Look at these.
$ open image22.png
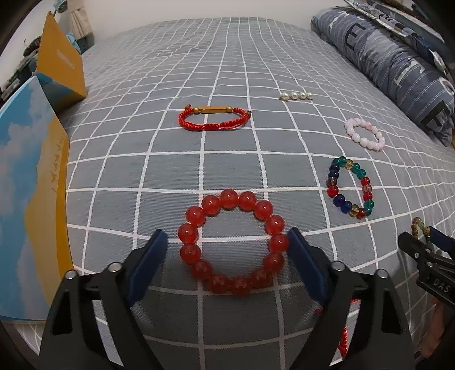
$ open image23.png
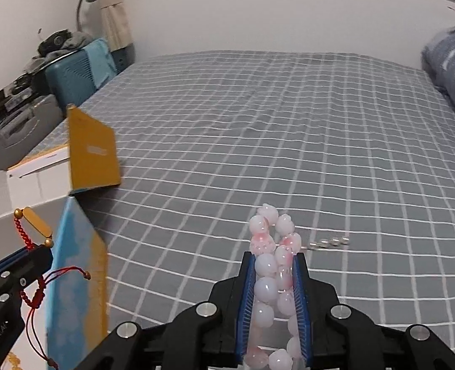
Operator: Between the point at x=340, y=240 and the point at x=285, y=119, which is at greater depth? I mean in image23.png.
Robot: The point at x=285, y=119
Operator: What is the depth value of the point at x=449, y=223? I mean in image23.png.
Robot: Approx. 312 mm
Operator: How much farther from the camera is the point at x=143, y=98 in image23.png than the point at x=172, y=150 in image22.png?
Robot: 750 mm
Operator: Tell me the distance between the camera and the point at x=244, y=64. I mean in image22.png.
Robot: Approx. 310 mm
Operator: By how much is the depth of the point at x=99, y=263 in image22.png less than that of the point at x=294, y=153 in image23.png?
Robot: 430 mm
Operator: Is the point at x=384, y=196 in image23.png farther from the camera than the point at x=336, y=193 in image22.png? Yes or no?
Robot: Yes
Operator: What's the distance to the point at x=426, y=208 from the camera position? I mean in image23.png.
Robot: Approx. 350 mm
